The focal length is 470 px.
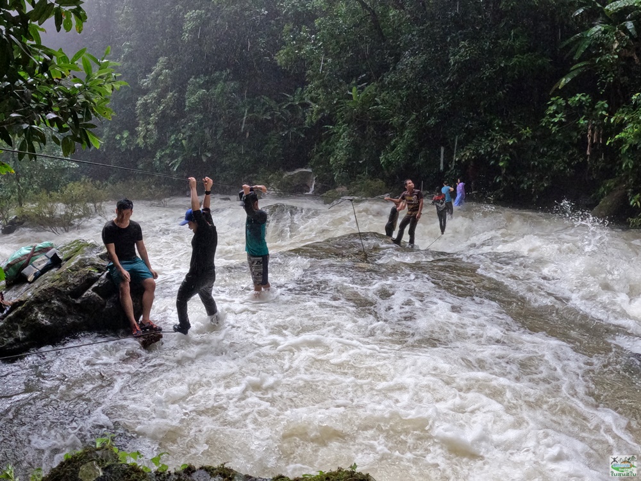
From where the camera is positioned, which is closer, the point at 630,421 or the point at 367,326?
the point at 630,421

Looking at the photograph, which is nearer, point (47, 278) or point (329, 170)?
point (47, 278)

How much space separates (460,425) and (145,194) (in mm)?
18988

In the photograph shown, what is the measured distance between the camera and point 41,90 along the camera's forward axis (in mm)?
2812

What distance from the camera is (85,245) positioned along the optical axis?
20.2 ft

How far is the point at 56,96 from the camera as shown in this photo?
9.32 feet

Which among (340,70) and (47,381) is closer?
(47,381)

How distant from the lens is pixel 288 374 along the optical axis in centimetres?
442

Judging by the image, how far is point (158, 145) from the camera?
2072 centimetres

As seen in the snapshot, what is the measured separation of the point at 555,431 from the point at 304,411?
1979 millimetres

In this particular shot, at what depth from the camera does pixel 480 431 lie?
3.58m

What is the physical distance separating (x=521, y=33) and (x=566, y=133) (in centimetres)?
299

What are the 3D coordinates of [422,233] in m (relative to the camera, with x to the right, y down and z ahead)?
(2.63, -0.19, 11.96)

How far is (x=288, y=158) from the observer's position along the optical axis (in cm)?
1909

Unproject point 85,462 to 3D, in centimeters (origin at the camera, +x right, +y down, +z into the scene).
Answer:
(-117, 110, 231)

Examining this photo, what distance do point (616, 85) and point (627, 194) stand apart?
2608mm

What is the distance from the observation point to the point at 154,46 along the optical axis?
2169cm

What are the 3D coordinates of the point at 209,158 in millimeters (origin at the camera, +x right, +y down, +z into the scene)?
(-4754, -3521, 19891)

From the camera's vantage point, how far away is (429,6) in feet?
45.4

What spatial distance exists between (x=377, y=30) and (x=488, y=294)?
11562 millimetres

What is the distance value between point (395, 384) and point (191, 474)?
2265mm

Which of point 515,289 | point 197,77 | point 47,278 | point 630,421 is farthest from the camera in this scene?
point 197,77

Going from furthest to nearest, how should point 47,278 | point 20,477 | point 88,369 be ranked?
point 47,278 → point 88,369 → point 20,477
